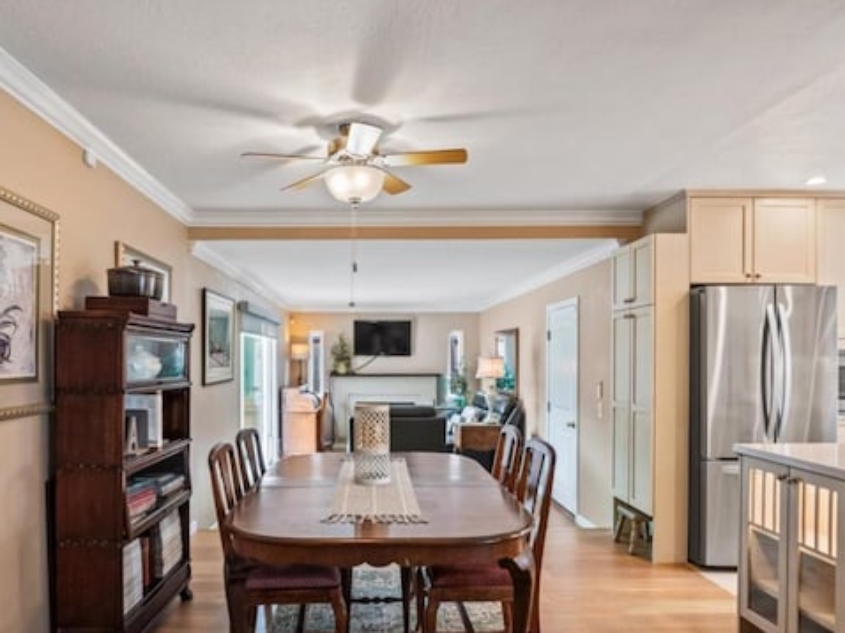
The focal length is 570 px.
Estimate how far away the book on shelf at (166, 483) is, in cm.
296.5
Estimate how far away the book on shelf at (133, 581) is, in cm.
252.0
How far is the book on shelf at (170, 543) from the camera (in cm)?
295.9
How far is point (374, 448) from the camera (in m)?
2.619
